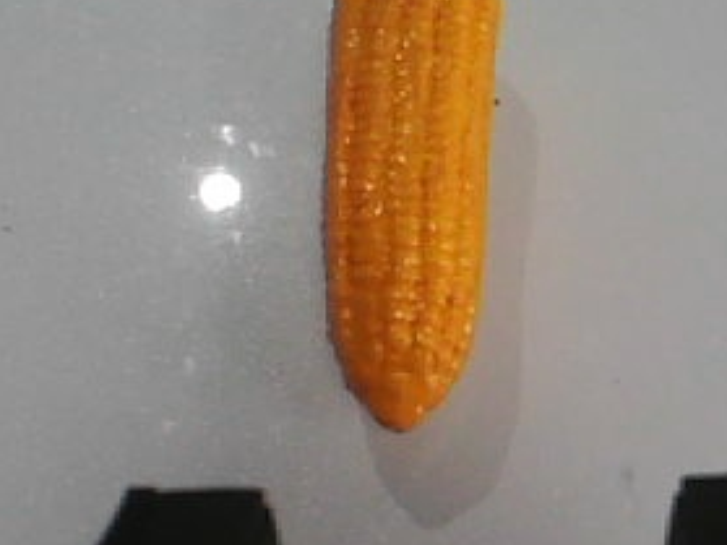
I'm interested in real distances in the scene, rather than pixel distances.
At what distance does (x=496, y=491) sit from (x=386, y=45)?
0.382 feet

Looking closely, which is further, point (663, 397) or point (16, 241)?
point (16, 241)

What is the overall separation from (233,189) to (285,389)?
0.06 meters

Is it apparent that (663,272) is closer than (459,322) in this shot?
No

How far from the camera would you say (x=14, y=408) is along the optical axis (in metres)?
0.34

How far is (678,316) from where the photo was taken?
0.34 m

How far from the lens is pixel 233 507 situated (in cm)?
10.7

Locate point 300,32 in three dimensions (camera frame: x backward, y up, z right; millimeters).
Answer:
(-387, 72, -19)

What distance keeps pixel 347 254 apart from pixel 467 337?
3.6 centimetres

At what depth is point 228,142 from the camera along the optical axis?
37.0 centimetres

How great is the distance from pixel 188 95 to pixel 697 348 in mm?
163

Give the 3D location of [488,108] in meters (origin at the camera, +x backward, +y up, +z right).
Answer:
(-0.336, 0.043, 0.033)

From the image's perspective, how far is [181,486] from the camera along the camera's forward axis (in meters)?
0.31

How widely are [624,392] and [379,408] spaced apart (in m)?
0.07

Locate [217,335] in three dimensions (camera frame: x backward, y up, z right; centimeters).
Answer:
(-34.3, -1.6, -3.8)

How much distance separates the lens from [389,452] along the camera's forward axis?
0.32m

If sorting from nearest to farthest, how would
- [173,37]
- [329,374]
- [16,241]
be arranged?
[329,374], [16,241], [173,37]

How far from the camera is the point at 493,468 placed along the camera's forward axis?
12.60 inches

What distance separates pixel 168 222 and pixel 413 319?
89 mm

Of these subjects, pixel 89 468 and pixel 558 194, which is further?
pixel 558 194

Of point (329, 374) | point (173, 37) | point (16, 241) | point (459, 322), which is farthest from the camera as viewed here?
point (173, 37)

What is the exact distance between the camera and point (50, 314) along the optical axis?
34.9cm

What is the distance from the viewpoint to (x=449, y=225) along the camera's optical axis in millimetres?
313
